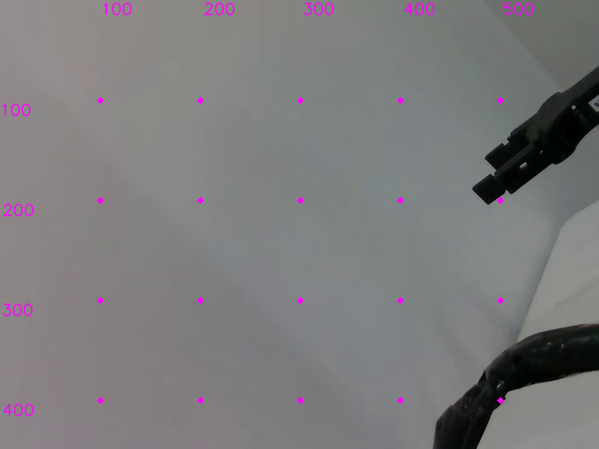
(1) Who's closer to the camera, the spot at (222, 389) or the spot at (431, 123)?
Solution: the spot at (222, 389)
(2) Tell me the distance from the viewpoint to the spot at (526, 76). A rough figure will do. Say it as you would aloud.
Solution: eight hundred two millimetres
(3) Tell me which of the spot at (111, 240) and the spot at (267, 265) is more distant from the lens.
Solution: the spot at (267, 265)
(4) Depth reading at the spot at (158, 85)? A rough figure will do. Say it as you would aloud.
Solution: four hundred forty-five millimetres
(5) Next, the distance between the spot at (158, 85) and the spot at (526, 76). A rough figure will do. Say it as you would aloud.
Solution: five hundred sixty-seven millimetres
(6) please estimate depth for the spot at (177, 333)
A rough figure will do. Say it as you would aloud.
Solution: three hundred sixty-eight millimetres
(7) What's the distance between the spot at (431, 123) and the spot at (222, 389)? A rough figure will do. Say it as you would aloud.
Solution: three hundred ninety-four millimetres
